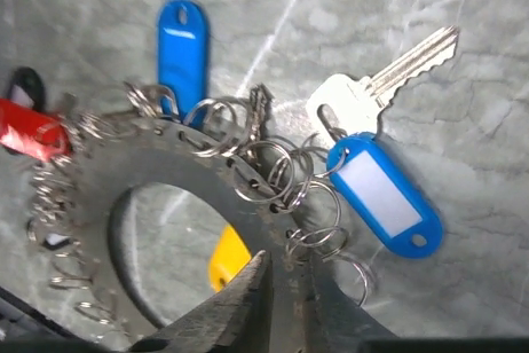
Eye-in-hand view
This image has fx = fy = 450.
Reading the picture upward from its lower edge, which comes last, the yellow key seen at [230, 257] or the silver key seen at [355, 102]?
A. the silver key B. the yellow key
A. the silver key
The silver key seen at [355, 102] sits toward which compass direction, west or east, if this photo was taken with the camera level and looking north?
A. east B. west
A. east
If you scanned the image starting at its right edge, which would you reach last, the red key seen at [32, 133] or the blue tag seen at [370, 180]?
A. the red key B. the blue tag
A. the red key
To reach the yellow key seen at [230, 257] starting at the red key seen at [32, 133], which would be the wrong way to move in the image, right or left?
A. left B. right
A. left
If this photo were printed on thin paper and held up to a light, would the silver key seen at [355, 102] look to the left or right of the yellow key seen at [230, 257] when seen from the back?
A. left B. right
A. left
